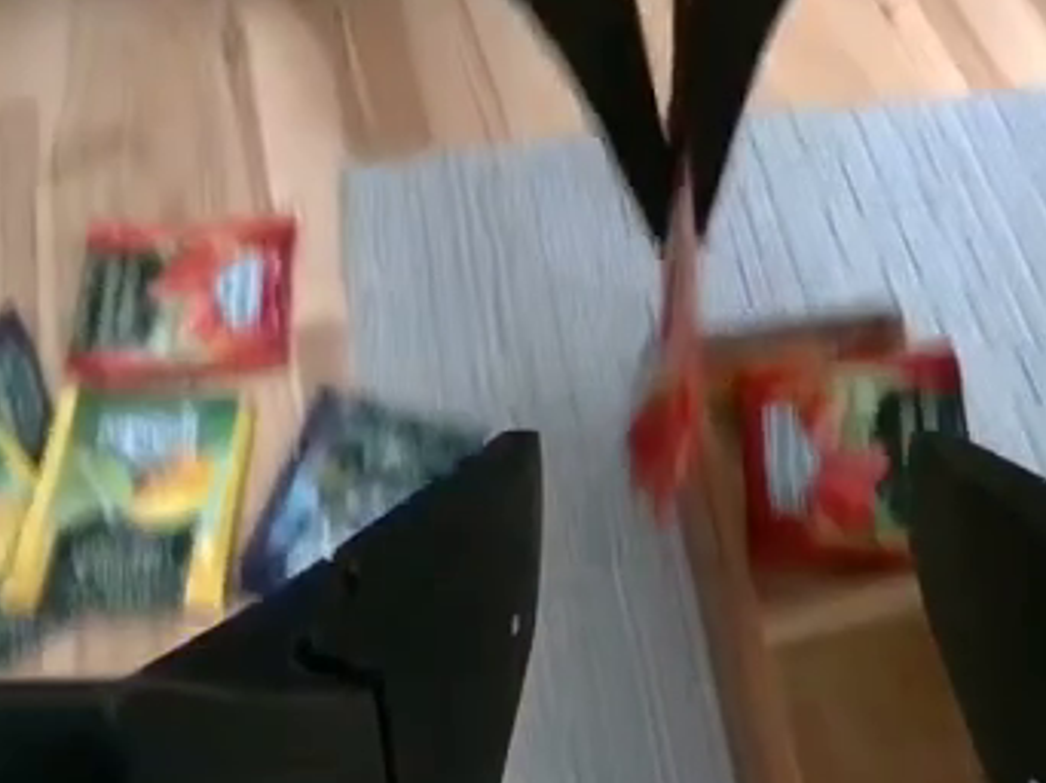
Question: What's the grasp width for the red strawberry sachet seen at [185, 282] (cm)?
Answer: 7.5 cm

Question: From the camera, how far is the red strawberry sachet seen at [185, 282] (cm)?
Answer: 36.8 cm

